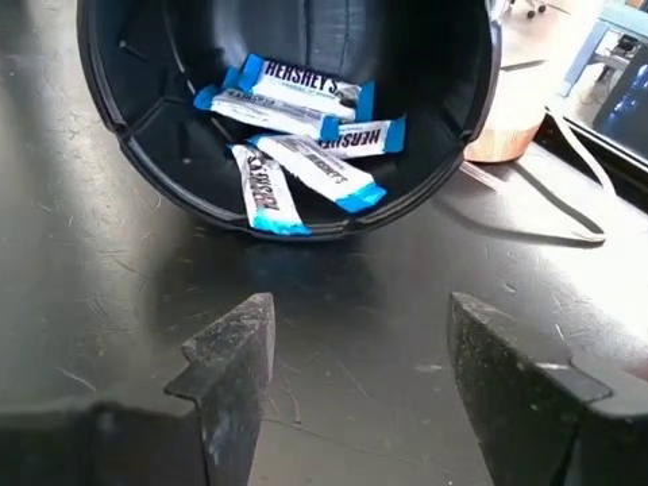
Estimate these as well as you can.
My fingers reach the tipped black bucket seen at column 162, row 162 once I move 9 centimeters left, 1 centimeter up and 13 centimeters forward.
